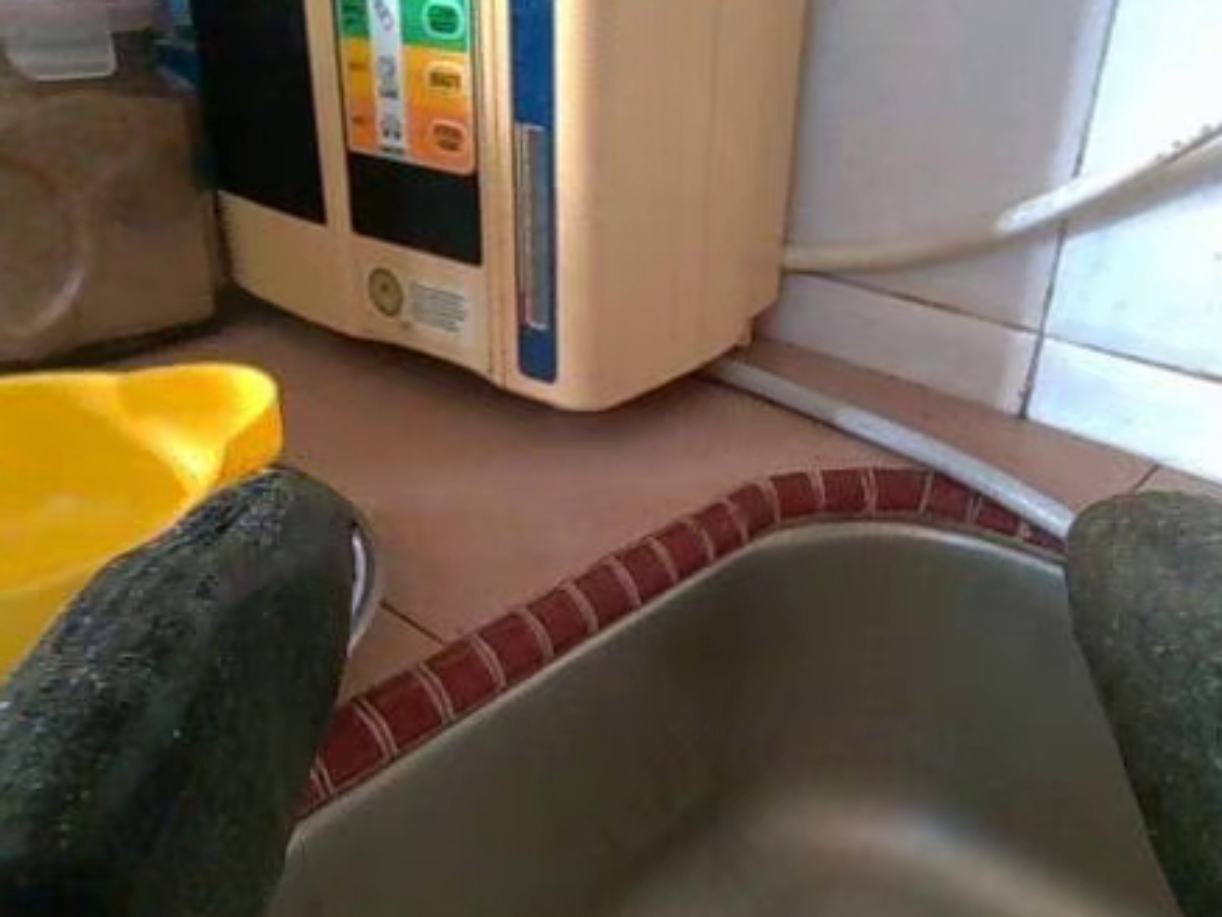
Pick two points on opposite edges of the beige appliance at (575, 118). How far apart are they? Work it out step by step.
Actual span ≈ 24.0 cm
Opposite edges: (211, 118), (792, 118)
Apparent span = 792 - 211 = 581 px
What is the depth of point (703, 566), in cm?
36.6
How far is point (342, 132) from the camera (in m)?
0.411
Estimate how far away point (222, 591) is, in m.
0.074
